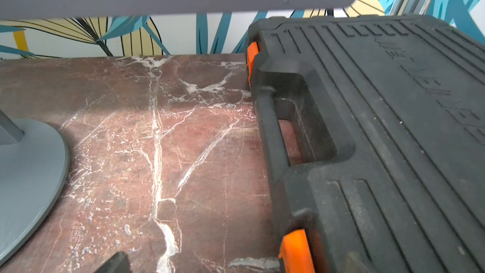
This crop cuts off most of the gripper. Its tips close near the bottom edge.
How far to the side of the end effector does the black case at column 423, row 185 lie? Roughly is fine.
It comes to 0.11 m right.

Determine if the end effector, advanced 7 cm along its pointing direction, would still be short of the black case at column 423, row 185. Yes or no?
No.

